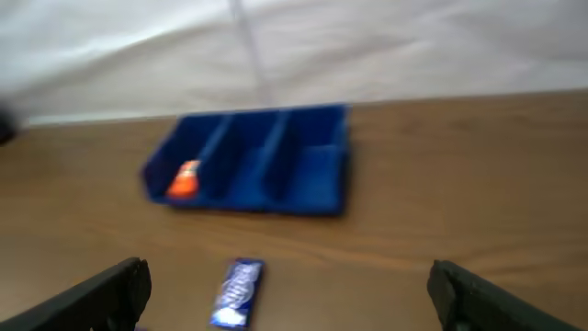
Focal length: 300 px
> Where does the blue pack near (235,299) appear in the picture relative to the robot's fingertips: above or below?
below
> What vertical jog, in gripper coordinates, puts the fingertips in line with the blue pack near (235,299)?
down 0.208 m
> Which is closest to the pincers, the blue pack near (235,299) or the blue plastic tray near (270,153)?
the blue pack
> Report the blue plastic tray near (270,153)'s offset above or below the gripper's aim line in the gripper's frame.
down 0.097 m
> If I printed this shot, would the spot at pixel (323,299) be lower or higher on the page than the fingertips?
lower
